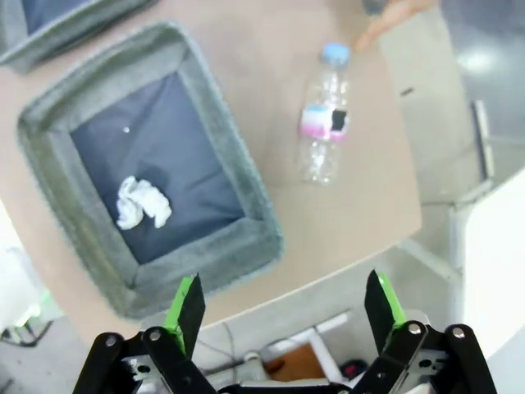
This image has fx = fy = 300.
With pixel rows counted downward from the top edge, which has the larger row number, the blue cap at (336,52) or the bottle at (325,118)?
the bottle
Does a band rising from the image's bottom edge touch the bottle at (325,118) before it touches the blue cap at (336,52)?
yes
